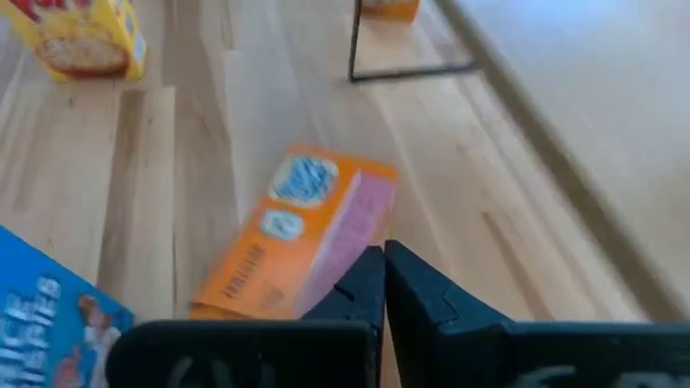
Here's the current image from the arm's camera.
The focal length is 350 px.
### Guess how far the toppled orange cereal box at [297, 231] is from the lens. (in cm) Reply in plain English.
Seen from the camera, the toppled orange cereal box at [297, 231] lies at a depth of 11.4 centimetres.

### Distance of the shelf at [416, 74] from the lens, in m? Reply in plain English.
The range from the camera to the shelf at [416, 74] is 0.356 metres.

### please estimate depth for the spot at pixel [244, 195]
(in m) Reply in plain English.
In camera coordinates, the spot at pixel [244, 195] has a depth of 0.258 metres.

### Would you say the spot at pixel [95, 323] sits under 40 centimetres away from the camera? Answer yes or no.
yes

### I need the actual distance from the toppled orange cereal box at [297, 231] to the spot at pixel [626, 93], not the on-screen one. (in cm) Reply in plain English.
Between the toppled orange cereal box at [297, 231] and the spot at pixel [626, 93], the distance is 42.6 centimetres.

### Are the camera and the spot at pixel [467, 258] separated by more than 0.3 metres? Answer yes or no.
no

